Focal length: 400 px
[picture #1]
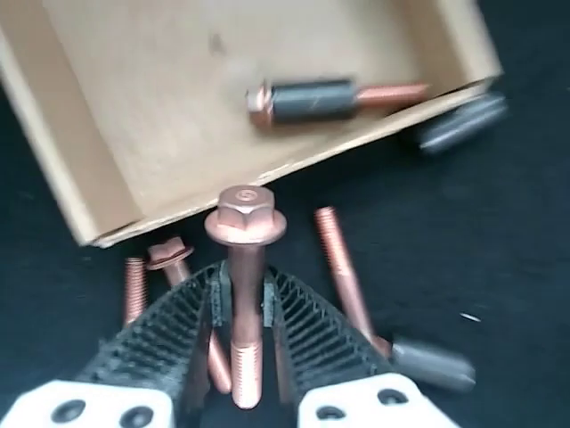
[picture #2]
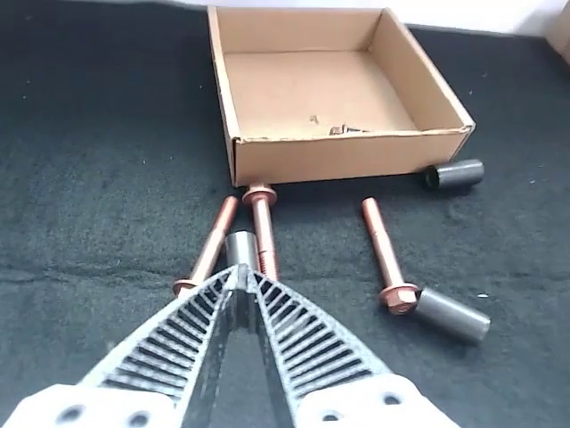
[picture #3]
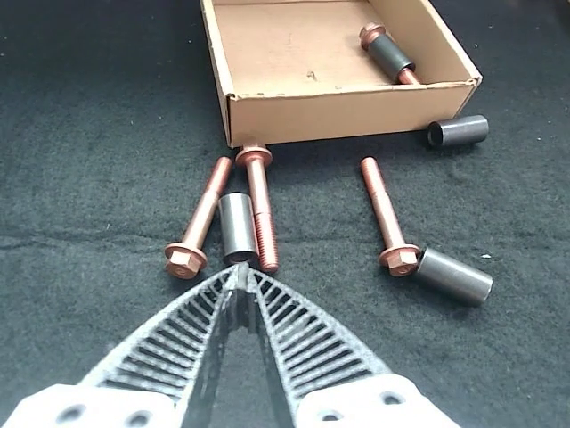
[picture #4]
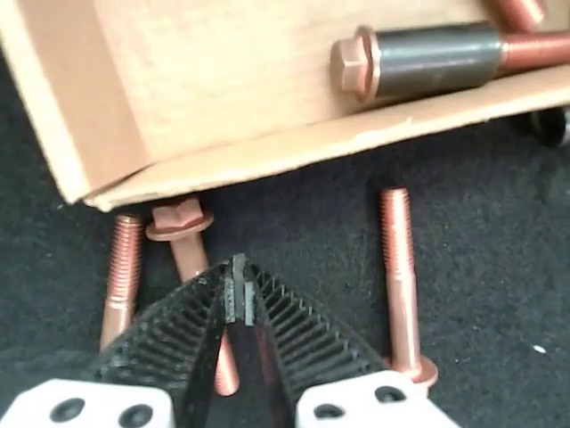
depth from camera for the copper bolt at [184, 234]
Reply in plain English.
Looks like 129 millimetres.
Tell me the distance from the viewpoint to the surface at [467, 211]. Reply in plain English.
143 millimetres or so.
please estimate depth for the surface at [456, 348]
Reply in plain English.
Somewhere near 149 millimetres.
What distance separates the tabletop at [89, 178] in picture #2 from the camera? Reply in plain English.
Somewhere near 304 millimetres.
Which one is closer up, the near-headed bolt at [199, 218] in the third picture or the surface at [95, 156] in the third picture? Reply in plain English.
The near-headed bolt at [199, 218] in the third picture is closer to the camera.
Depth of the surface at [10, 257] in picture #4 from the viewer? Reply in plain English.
The depth is 147 millimetres.
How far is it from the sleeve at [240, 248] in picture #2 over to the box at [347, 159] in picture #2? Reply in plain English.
111 millimetres or so.
